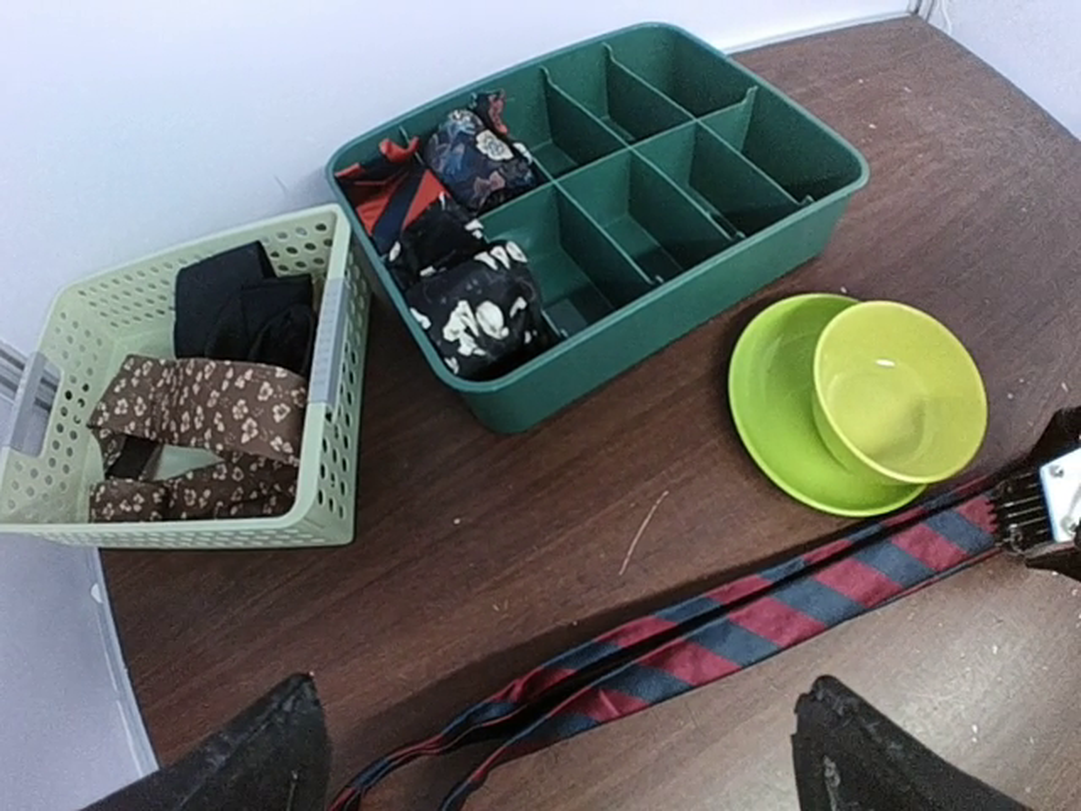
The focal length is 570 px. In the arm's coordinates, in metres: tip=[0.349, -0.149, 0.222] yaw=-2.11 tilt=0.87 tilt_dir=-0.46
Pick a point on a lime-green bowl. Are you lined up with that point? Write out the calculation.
Lime-green bowl: at (899, 387)
Going straight down, the gripper lands at: (594, 688)
Gap right in the picture ≈ 0.199 m
Gap up in the picture ≈ 0.167 m
Picture right, in the arm's axes = (cos(yaw), sin(yaw)) = (cos(-2.11), sin(-2.11)) = (-0.513, -0.858)
Picture up, in the arm's axes = (-sin(yaw), cos(yaw)) = (0.858, -0.513)
Move = gap right × picture right + gap up × picture up = 0.199 × (-0.513, -0.858) + 0.167 × (0.858, -0.513) = (0.041, -0.256) m
Goal = tip + move = (0.349, -0.149) + (0.041, -0.256) = (0.390, -0.405) m
Distance to move = √(0.041² + (-0.256)²) = 0.259 m
Lined up (within 0.02 m)? 0.259 ≥ 0.02, so no
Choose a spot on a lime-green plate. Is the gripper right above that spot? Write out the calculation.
Lime-green plate: at (771, 372)
Going straight down, the gripper lands at: (594, 688)
Gap right in the picture ≈ 0.113 m
Gap up in the picture ≈ 0.183 m
Picture right, in the arm's axes = (cos(yaw), sin(yaw)) = (cos(-2.11), sin(-2.11)) = (-0.513, -0.858)
Picture up, in the arm's axes = (-sin(yaw), cos(yaw)) = (0.858, -0.513)
Move = gap right × picture right + gap up × picture up = 0.113 × (-0.513, -0.858) + 0.183 × (0.858, -0.513) = (0.099, -0.191) m
Goal = tip + move = (0.349, -0.149) + (0.099, -0.191) = (0.448, -0.340) m
Distance to move = √(0.099² + (-0.191)²) = 0.215 m
Lined up (within 0.02 m)? 0.215 ≥ 0.02, so no
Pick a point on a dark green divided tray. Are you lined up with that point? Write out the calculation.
Dark green divided tray: at (722, 185)
Going straight down, the gripper lands at: (594, 688)
Gap right in the picture ≈ 0.100 m
Gap up in the picture ≈ 0.324 m
Picture right, in the arm's axes = (cos(yaw), sin(yaw)) = (cos(-2.11), sin(-2.11)) = (-0.513, -0.858)
Picture up, in the arm's axes = (-sin(yaw), cos(yaw)) = (0.858, -0.513)
Move = gap right × picture right + gap up × picture up = 0.100 × (-0.513, -0.858) + 0.324 × (0.858, -0.513) = (0.227, -0.252) m
Goal = tip + move = (0.349, -0.149) + (0.227, -0.252) = (0.576, -0.401) m
Distance to move = √(0.227² + (-0.252)²) = 0.339 m
Lined up (within 0.02 m)? 0.339 ≥ 0.02, so no
